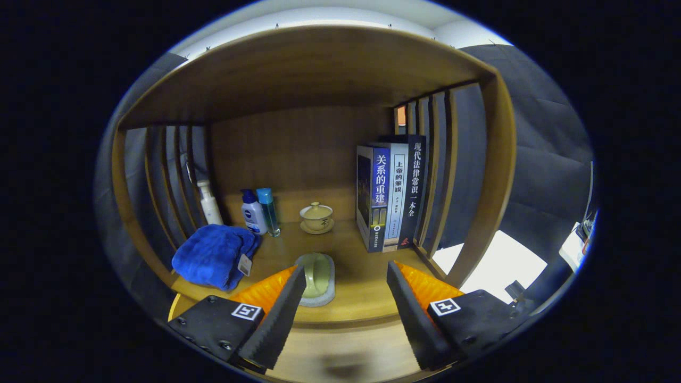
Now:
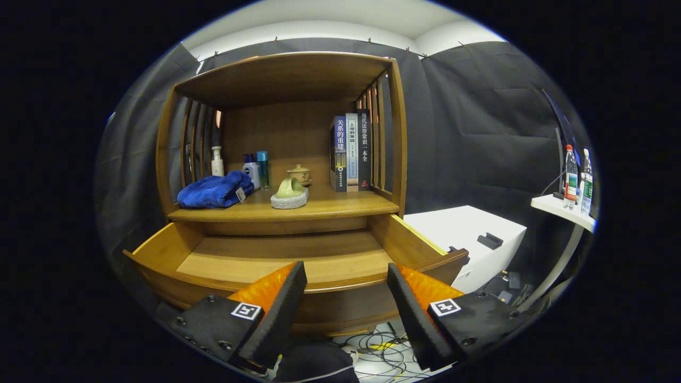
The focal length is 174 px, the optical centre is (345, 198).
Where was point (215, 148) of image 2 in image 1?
[201, 184]
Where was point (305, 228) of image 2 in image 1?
hidden
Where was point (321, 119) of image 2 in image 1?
[342, 133]
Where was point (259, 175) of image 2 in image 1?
[264, 219]
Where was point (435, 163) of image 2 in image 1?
[467, 174]
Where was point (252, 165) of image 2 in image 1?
[254, 207]
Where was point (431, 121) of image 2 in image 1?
[466, 124]
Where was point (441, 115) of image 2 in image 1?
[477, 117]
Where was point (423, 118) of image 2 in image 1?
[458, 121]
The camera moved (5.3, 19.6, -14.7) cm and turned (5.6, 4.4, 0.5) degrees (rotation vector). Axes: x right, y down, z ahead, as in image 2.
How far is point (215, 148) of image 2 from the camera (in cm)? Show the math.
Same point in image 1: (201, 184)
Lens distortion: too large to triangulate
Depth ≈ 45.5 cm
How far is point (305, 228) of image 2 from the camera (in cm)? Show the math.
Same point in image 1: hidden, so can't triangulate
Depth ≈ 45.7 cm
